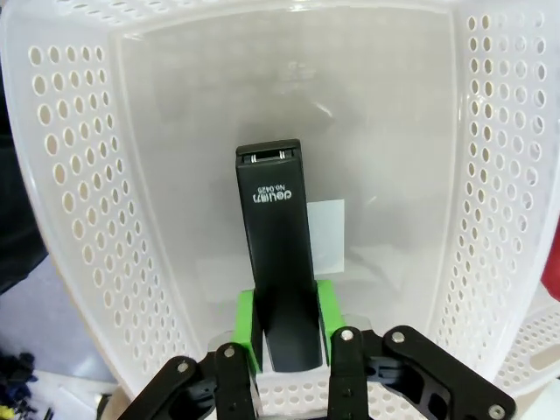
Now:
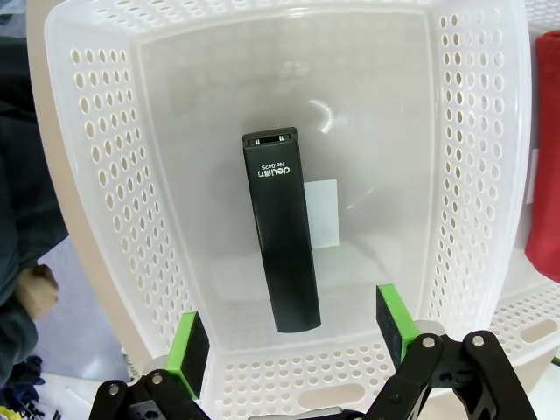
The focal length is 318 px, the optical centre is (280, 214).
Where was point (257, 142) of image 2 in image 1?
[253, 158]
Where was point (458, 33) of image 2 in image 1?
[489, 37]
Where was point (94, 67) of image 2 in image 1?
[59, 68]
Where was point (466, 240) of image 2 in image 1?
[486, 270]
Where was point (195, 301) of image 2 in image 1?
[183, 327]
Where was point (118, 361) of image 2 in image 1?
hidden
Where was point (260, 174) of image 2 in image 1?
[256, 199]
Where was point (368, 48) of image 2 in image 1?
[386, 49]
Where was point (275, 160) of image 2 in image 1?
[274, 182]
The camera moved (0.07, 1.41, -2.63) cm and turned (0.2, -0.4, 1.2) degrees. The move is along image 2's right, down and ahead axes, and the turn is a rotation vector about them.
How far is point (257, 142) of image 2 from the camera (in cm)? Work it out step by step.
In image 1: (253, 158)
Lens distortion: small
Without the rotation = (253, 158) rotated by (-0.2, 0.4, -1.2) degrees = (254, 160)
Shift in y = 160 - 142 = 18 px
Pixels from centre = 160 - 214 = -54 px
Depth = (focal length * move down - pixels from centre * move ahead) / shift = (318 * 1.41 - (-54) * (-2.63)) / 18 = (448.38 - 142.02) / 18 = 306.36 / 18 = 17.0 cm
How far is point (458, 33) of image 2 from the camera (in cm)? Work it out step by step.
In image 1: (489, 37)
Lens distortion: too large to triangulate
Depth by eye: about 13.9 cm
